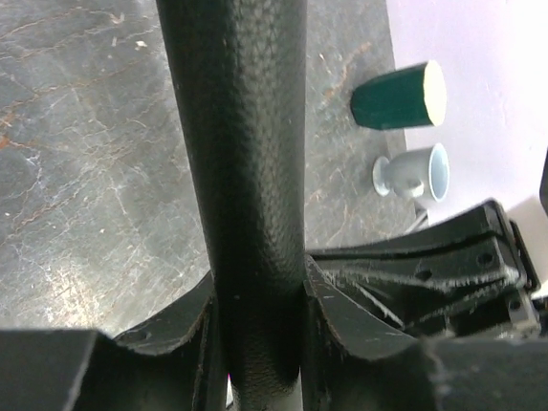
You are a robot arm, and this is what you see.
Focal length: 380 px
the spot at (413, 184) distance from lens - 55cm
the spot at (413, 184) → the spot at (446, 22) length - 30cm
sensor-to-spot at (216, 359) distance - 9cm
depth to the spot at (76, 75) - 27cm
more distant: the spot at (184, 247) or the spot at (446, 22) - the spot at (446, 22)
